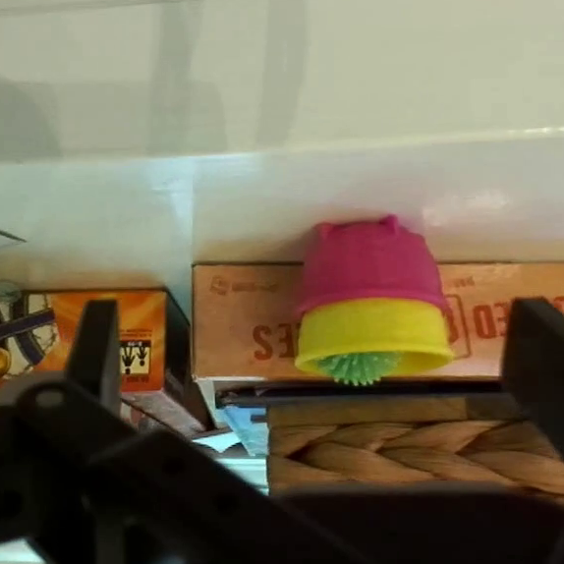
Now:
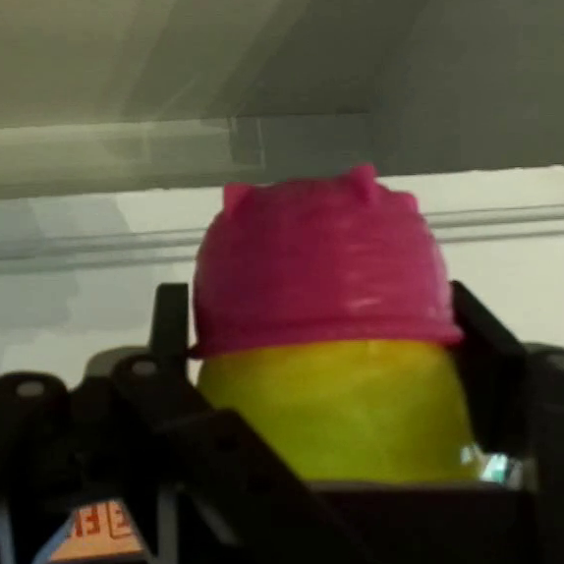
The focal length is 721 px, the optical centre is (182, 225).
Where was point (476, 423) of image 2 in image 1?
on the gripper
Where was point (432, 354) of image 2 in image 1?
moved
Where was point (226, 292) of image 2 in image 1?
moved
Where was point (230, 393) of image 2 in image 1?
moved
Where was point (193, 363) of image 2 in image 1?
moved
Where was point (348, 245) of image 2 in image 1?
moved
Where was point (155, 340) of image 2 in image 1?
on the gripper
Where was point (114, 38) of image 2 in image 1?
out of view
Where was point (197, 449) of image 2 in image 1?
on the gripper
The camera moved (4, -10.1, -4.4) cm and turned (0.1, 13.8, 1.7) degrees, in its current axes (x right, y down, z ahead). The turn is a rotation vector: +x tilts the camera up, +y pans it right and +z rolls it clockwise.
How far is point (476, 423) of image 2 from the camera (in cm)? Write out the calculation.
Same point in image 1: it moves with the camera, so can't triangulate
Depth: about 13.9 cm
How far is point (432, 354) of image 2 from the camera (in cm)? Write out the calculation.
Same point in image 1: it moved, so can't triangulate
Depth: about 13.4 cm
